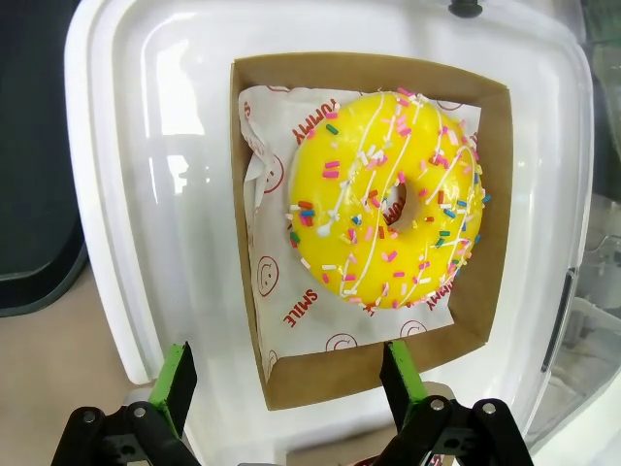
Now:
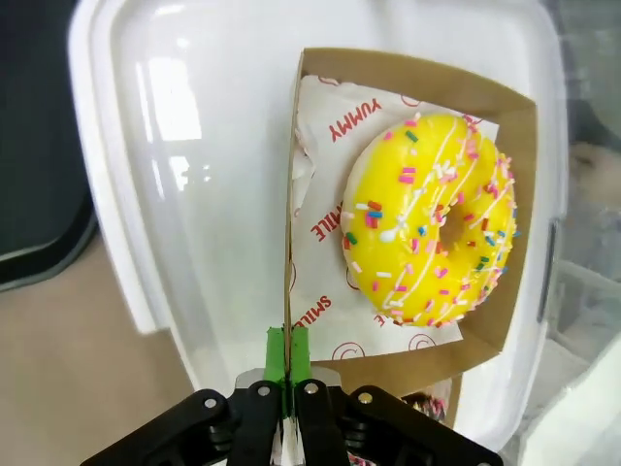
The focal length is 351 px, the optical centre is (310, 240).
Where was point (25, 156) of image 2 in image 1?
[13, 167]
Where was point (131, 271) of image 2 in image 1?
[121, 310]
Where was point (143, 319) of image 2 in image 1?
[132, 360]
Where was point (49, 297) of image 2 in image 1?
[34, 320]
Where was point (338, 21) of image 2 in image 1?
[370, 45]
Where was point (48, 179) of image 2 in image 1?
[35, 195]
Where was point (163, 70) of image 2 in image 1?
[170, 85]
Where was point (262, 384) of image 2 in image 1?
on the gripper
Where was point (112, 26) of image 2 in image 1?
[114, 30]
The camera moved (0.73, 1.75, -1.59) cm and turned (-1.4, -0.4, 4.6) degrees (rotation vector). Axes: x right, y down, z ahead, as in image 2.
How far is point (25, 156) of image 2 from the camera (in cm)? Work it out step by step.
Match in image 1: (13, 167)
Lens distortion: too large to triangulate
Depth ~ 13.3 cm
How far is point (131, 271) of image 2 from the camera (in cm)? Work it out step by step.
Match in image 1: (121, 310)
Lens distortion: too large to triangulate
Depth ~ 14.4 cm
